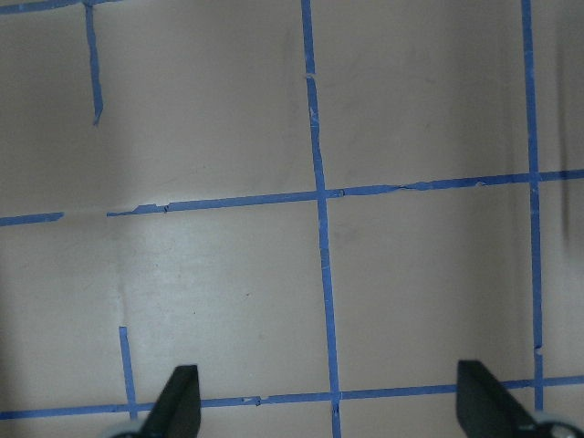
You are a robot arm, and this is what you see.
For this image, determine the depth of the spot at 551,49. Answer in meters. The camera is 0.455 m from the spot at 551,49.
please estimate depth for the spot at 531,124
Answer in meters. Its depth is about 0.463 m.
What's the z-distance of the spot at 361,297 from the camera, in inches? Roughly 19.3 in.
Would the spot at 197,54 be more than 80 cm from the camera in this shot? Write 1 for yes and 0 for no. 0
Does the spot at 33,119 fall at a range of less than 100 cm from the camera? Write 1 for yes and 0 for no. 1
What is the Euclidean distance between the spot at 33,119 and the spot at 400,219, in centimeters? ~43.1 cm
